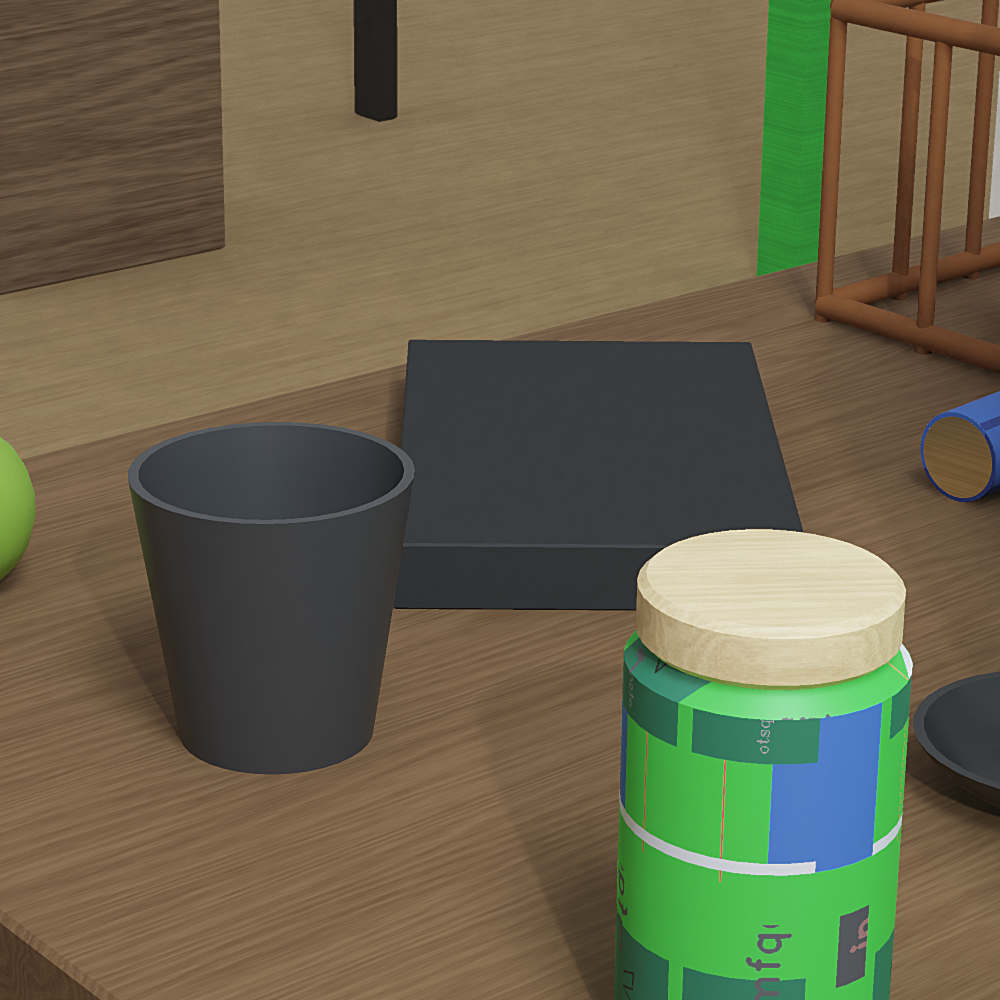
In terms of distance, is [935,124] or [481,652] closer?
[481,652]

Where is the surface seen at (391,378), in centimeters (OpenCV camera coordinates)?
(-4.3, -4.8, 114.4)

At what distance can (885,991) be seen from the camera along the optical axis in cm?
67.2

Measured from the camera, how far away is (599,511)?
95.1 cm

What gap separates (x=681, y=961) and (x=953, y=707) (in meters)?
0.21

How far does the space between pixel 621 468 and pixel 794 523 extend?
7.3 cm

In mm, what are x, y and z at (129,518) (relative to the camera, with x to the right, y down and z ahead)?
(-129, 6, 1003)

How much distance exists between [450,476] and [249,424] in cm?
13.9

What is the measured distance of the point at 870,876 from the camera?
0.65 metres

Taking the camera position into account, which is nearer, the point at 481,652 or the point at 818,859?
the point at 818,859

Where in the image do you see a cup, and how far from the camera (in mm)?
(273, 589), 791 mm

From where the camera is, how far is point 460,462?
3.254 feet

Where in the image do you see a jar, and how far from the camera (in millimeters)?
(761, 771), 630 millimeters

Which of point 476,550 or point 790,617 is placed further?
point 476,550

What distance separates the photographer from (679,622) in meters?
0.63

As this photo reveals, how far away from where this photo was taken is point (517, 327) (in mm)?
3292

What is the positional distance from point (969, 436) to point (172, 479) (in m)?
0.31

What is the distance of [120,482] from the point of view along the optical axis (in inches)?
40.74

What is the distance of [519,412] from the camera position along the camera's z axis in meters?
1.04
